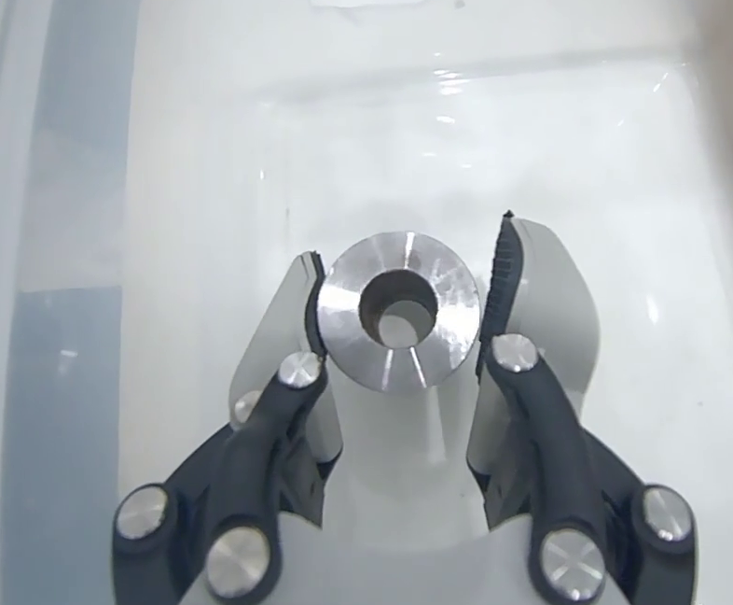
Q: Work out how far the spot at pixel (343, 275) is from the camera's viewpoint.
1) 106 mm
2) 64 mm
A: 1)
Q: Do you think the spot at pixel (62, 204) or the spot at pixel (159, 276) is closer to the camera?
1) the spot at pixel (159, 276)
2) the spot at pixel (62, 204)
A: 2)
Q: closest to cam between the spot at pixel (64, 336) and the spot at pixel (425, 535)?
1) the spot at pixel (425, 535)
2) the spot at pixel (64, 336)
A: 2)
